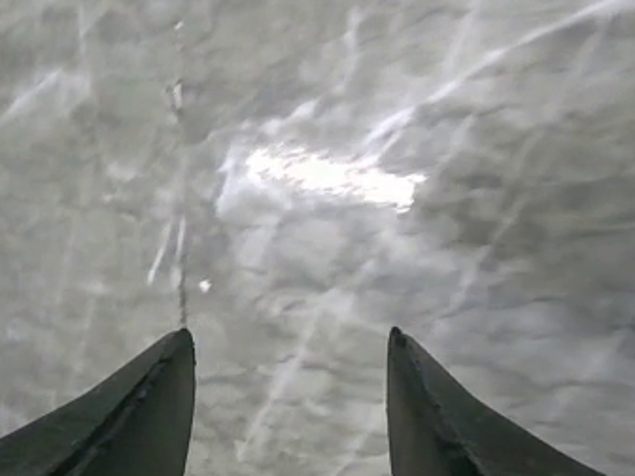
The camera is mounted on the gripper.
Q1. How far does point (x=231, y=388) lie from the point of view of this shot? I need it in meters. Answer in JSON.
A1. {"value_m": 0.230}

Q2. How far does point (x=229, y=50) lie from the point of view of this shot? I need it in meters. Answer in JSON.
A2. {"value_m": 0.193}

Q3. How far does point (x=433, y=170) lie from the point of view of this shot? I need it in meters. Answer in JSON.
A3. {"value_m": 0.174}

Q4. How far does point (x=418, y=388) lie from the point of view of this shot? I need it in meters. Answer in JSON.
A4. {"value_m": 0.110}

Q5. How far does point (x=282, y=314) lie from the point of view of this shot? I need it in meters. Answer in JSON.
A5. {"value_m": 0.210}

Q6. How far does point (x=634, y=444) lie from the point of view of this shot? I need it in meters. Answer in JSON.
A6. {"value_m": 0.168}

